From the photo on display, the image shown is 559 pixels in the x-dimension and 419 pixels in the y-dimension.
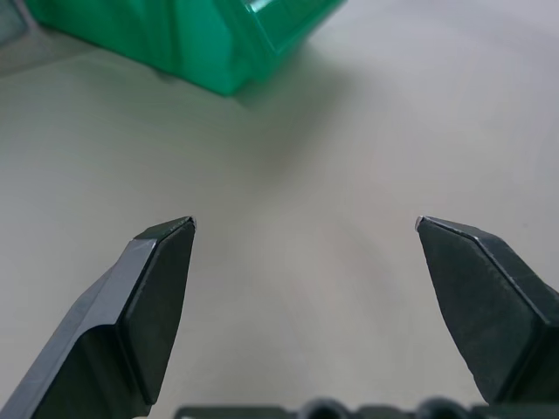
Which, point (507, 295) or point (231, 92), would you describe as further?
point (231, 92)

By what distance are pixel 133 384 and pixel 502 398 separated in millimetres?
71

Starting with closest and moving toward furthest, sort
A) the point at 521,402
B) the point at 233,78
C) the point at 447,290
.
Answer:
the point at 521,402, the point at 447,290, the point at 233,78

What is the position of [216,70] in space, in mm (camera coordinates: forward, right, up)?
(184, -34, 75)

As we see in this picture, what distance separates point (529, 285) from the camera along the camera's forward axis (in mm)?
65

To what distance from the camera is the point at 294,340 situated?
0.109 meters

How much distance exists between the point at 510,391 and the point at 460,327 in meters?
0.018

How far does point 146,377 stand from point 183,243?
0.110 feet

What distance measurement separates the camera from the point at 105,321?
0.192ft

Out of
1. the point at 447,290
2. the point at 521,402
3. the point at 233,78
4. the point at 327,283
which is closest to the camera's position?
the point at 521,402

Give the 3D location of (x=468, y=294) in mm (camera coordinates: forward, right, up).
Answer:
(78, 43, -19)

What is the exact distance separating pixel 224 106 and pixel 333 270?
4.59 inches

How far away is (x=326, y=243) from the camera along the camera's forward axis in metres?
0.146

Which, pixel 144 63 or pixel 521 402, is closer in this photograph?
pixel 521 402

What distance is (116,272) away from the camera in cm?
6.8

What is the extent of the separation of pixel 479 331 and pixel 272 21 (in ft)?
0.497

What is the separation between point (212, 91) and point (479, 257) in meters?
0.173

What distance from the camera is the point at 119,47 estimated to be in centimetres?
20.3

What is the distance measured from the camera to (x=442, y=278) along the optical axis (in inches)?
3.53

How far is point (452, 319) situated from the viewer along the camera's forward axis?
85mm

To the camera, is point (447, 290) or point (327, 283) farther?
point (327, 283)

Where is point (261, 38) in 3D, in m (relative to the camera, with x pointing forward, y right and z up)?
(0.157, -0.008, 0.079)

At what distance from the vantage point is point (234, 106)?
0.200 m
